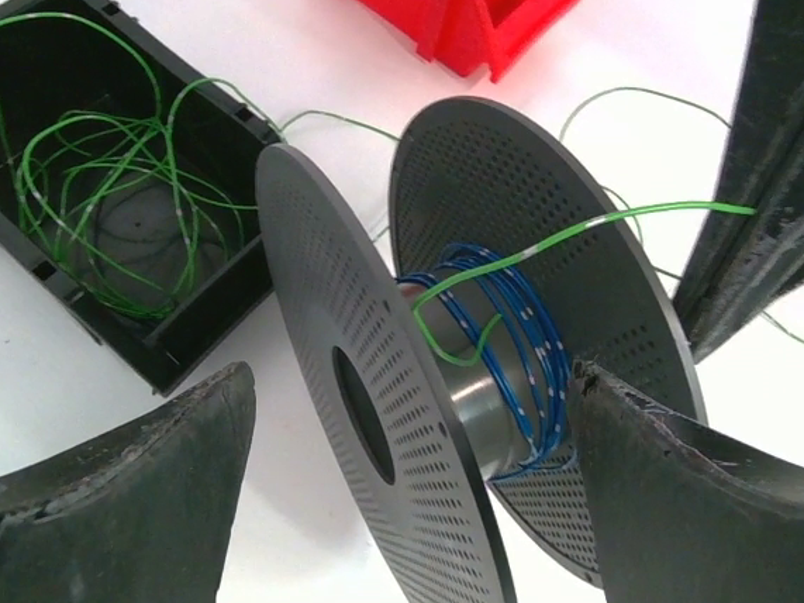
**Straight-line check: does the red plastic bin located at column 473, row 10 lie more than 70 cm from the fingertips? True or false?**
False.

**To widen the gripper's gap from the black bin located at column 59, row 69, is a move to the left or to the right needed?**
Right.

**Gripper needs clearance from the spool located at column 490, row 189. Right or left?**
Left.

**With respect to the picture, does the black bin located at column 59, row 69 head down or up to reach the spool located at column 490, row 189?**
Down.

**To end up at the black bin located at column 59, row 69, does the spool located at column 490, row 189 have to move farther from the camera or closer to it?**
Farther.

